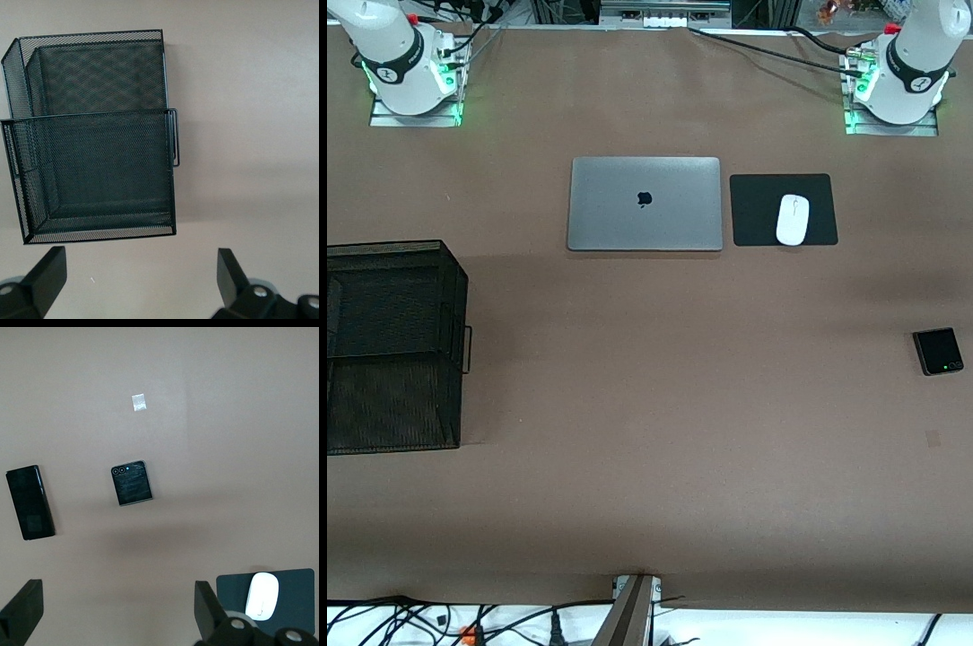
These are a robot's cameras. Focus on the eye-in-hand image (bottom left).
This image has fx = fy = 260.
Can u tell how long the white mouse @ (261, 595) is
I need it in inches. 4.2in
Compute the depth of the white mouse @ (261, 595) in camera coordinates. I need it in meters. 0.545m
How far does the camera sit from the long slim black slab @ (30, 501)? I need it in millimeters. 555mm
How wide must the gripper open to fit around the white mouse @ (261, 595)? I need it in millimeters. 62mm
